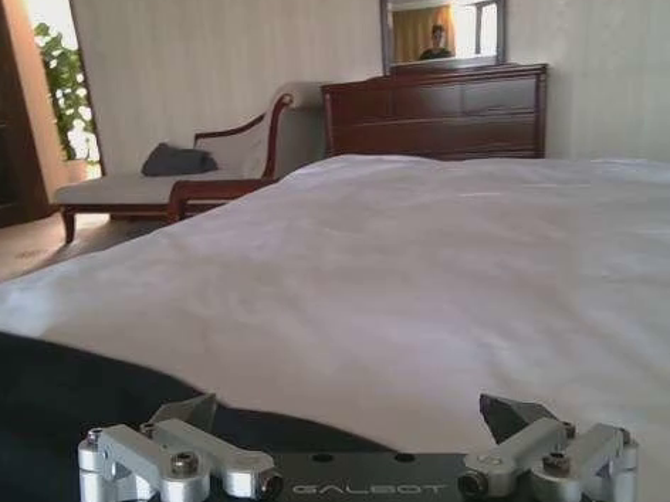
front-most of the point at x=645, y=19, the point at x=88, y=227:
point at x=645, y=19
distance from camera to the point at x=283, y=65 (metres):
3.60
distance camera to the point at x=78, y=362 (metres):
0.39
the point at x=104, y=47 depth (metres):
4.03
